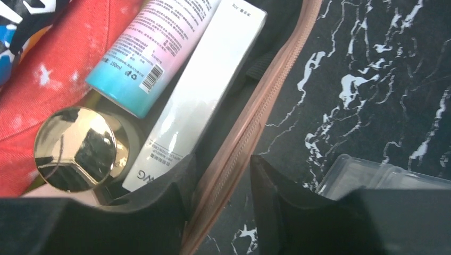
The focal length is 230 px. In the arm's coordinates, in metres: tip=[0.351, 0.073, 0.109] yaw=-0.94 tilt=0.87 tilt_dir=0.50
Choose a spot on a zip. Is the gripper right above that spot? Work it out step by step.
Zip: pixel (223, 175)
Spot straight below the gripper: (223, 159)
Error right in the image: about -0.001 m
Error up in the image: about -0.009 m
Image right, in the arm's axes = (cos(yaw), sin(yaw)) = (cos(-0.94), sin(-0.94)) = (0.590, -0.808)
Image up, in the arm's axes = (-sin(yaw), cos(yaw)) = (0.808, 0.590)
Move = error right * image right + error up * image up = -0.001 * (0.590, -0.808) + (-0.009) * (0.808, 0.590) = (-0.008, -0.005) m
Goal = tip + move = (0.351, 0.073) + (-0.008, -0.005) = (0.343, 0.068) m
Length of the move = sqrt((-0.008)^2 + (-0.005)^2) = 0.009 m
Lined up (within 0.02 m)? 0.009 < 0.02, so yes
